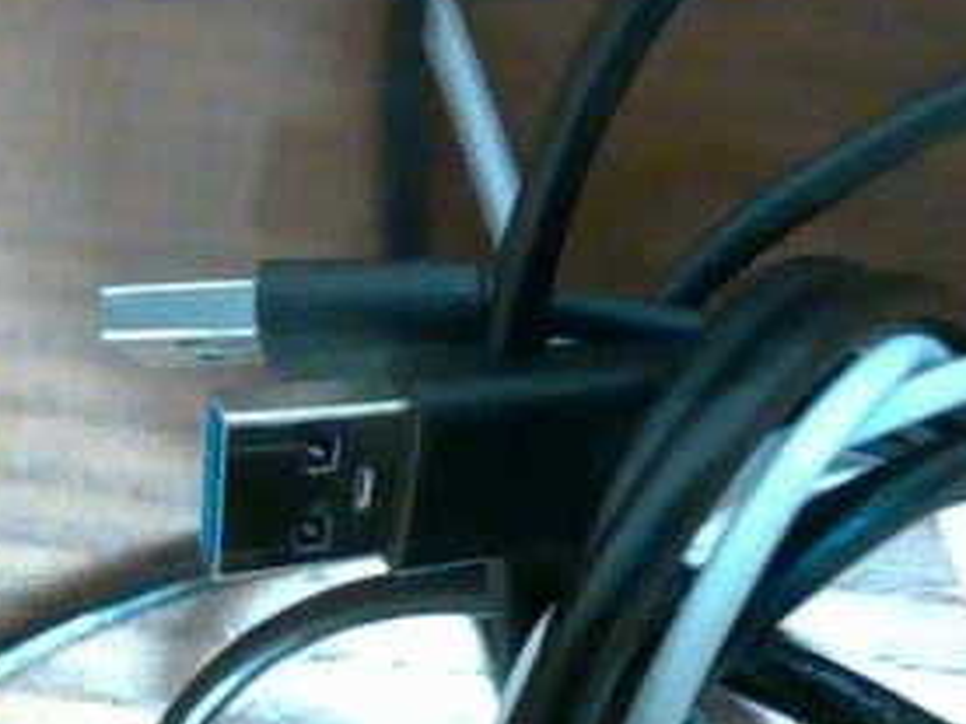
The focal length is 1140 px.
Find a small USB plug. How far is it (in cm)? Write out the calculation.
Position in the image: (309, 442)
Endpoints: (208, 479), (407, 479)
Size in pixels = 407 − 208 = 199 px
Physical size ≈ 1.5 cm
Distance from the camera = focal length × physical size ÷ size in pixels = 1140 × 1.5 ÷ 199 = 8.6 cm
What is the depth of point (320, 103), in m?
0.108
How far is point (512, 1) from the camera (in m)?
0.105
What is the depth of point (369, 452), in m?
0.087
